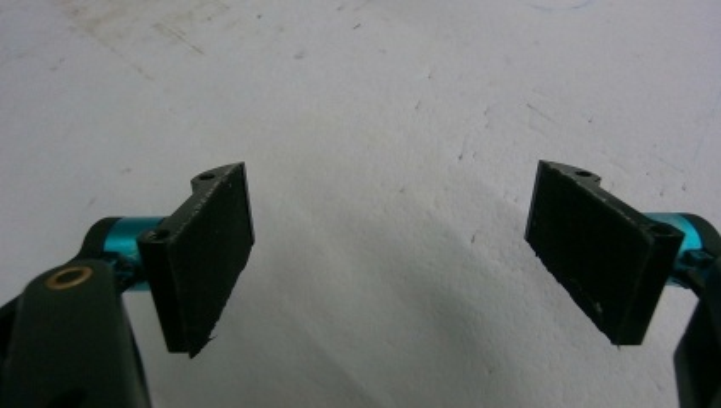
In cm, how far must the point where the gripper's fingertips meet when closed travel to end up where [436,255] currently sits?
1.9

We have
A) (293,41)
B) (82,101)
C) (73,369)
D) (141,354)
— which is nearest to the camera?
(73,369)

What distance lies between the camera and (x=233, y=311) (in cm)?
10.4

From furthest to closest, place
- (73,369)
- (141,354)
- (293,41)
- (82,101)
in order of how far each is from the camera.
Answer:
(293,41) → (82,101) → (141,354) → (73,369)

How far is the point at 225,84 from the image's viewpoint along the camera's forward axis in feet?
0.47

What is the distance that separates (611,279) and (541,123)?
0.321 ft

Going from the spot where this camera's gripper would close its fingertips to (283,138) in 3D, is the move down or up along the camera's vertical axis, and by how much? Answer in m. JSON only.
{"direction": "up", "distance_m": 0.030}

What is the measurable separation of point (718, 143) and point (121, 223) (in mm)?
214

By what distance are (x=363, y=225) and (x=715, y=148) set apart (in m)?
0.15

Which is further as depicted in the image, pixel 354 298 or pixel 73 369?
pixel 354 298

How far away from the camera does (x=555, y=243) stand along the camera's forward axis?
0.08 m

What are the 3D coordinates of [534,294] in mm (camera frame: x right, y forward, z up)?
(54, 114, -28)

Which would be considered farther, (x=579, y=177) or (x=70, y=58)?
(x=70, y=58)

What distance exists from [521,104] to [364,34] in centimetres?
7.5

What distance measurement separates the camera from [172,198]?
119mm

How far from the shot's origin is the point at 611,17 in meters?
0.19

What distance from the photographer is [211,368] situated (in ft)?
0.32

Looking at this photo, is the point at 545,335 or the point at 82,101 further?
the point at 82,101

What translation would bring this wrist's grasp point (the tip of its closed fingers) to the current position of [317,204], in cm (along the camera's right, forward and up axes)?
(-2.3, 1.0, 0.6)

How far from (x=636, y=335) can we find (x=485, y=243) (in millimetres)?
56

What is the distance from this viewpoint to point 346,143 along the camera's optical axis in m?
0.14

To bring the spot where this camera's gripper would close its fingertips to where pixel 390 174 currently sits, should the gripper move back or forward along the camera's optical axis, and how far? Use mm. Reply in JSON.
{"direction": "forward", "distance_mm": 18}

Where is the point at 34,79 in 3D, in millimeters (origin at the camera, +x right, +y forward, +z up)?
(-122, 138, 47)

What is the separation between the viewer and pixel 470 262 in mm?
117

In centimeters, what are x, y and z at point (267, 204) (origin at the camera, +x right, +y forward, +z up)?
(-3.0, 12.1, 0.0)

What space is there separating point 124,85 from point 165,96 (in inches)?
0.66

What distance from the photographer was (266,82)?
14.7cm
